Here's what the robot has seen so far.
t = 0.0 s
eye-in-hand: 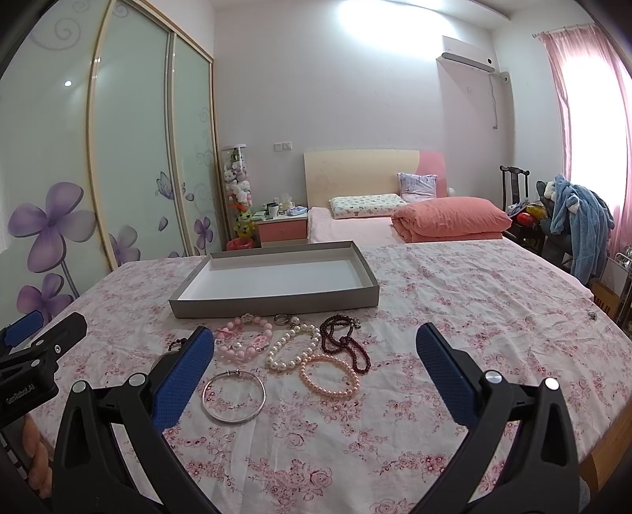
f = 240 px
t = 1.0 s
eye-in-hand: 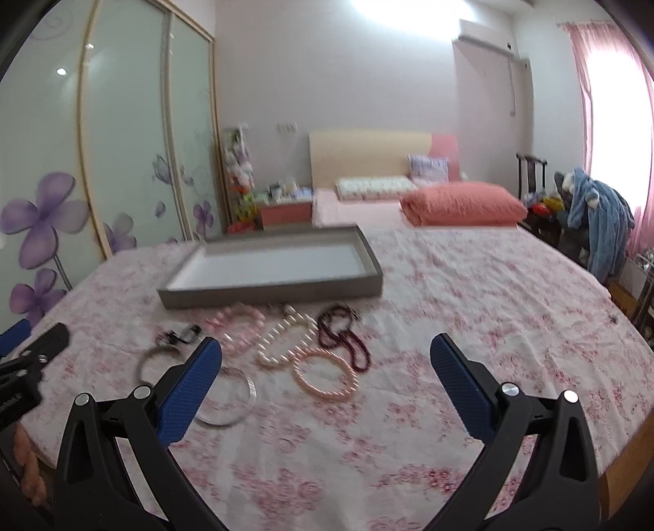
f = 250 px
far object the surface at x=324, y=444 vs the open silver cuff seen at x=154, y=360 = The open silver cuff seen at x=154, y=360.
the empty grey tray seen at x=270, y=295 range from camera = 1 ft.
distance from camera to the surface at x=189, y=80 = 5 ft.
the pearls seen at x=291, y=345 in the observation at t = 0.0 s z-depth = 1 ft.
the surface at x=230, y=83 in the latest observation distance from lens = 6 ft.
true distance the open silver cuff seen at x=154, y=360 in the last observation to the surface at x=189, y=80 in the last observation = 7 ft.
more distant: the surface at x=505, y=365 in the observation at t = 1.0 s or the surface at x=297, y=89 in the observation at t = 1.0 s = The surface at x=297, y=89 in the observation at t = 1.0 s.
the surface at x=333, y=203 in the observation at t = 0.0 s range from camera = 7 ft.
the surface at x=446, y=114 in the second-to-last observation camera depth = 7 ft.
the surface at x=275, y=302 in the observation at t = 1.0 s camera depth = 1 ft.
